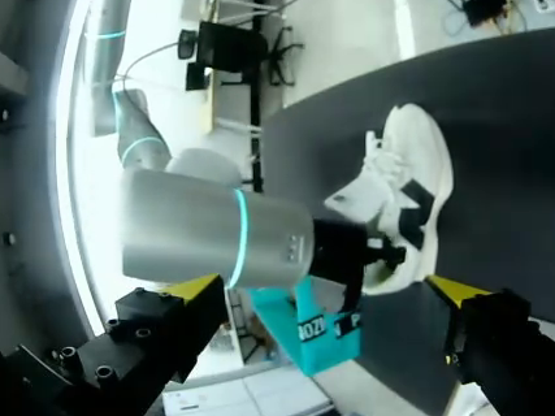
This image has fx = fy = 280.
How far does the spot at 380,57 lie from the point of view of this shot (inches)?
Roughly 52.9 in.

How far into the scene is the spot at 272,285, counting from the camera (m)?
Its depth is about 0.257 m.

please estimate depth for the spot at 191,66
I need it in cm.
Close to 268.2 cm.

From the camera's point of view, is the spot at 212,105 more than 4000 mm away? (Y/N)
N

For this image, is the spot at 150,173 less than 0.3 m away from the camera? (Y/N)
Y

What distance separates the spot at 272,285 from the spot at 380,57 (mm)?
Straight line: 1555 mm.

